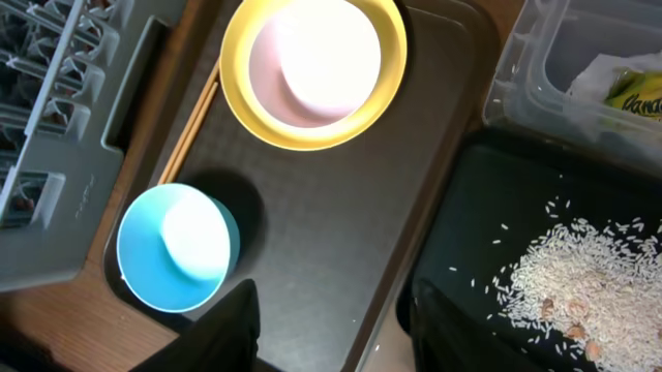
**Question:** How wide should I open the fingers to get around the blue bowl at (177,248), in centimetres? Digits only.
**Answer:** 11.6

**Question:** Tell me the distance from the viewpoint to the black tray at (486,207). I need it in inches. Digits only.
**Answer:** 11.9

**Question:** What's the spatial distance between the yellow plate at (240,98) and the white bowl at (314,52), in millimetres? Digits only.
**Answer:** 88

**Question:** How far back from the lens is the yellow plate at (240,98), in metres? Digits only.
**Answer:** 0.339

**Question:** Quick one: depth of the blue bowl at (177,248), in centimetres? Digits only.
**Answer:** 36.1

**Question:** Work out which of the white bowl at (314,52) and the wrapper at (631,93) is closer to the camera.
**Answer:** wrapper

